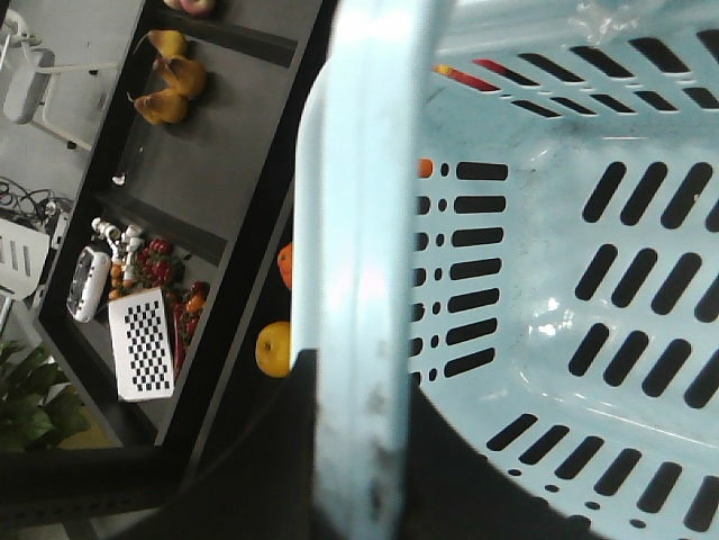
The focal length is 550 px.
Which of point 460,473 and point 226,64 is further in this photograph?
point 226,64

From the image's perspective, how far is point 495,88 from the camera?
0.23m

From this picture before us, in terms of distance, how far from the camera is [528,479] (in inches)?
10.74

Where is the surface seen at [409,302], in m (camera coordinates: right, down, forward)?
(0.009, 0.008, 0.082)

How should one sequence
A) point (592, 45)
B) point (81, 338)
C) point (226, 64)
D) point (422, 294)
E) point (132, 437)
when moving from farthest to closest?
point (81, 338) → point (226, 64) → point (132, 437) → point (422, 294) → point (592, 45)

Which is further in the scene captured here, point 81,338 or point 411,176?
point 81,338

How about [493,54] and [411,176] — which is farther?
[493,54]

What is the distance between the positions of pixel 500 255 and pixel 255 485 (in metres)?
0.25

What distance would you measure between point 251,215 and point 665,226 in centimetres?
72.0

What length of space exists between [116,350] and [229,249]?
17.18 inches

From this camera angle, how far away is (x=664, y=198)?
0.26 meters

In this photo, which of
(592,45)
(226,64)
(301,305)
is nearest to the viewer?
(592,45)

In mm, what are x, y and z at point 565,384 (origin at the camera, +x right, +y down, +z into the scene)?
(114, 73, 296)

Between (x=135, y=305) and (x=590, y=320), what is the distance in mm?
1005

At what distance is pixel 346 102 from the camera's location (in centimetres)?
8.6

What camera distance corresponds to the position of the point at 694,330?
0.26 meters

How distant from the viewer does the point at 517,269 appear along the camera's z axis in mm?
303

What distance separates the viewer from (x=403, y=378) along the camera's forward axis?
0.08 m

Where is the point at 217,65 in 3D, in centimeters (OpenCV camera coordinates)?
(-28.0, -38.4, 119.2)

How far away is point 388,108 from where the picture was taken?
0.276ft

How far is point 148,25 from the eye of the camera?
135.0 cm

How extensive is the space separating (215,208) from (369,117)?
104.2cm

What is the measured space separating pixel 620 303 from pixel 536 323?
44 mm
